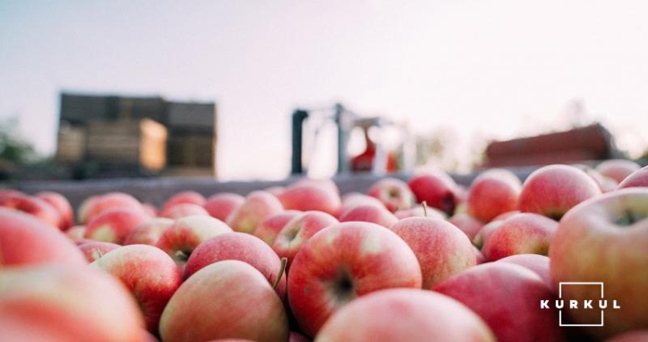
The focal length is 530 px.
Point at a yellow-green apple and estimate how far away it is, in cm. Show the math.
Pixel: (347, 269)
Edges: (288, 297), (405, 243)
Apparent span = √((405 − 288)² + (297 − 243)²) = 129 px
Actual span ≈ 7.0 cm
Depth = focal length × actual span / apparent span = 530 × 7.0 / 129 = 28.8 cm
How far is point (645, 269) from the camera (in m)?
0.216
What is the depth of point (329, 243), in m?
0.291
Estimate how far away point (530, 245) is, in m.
0.376
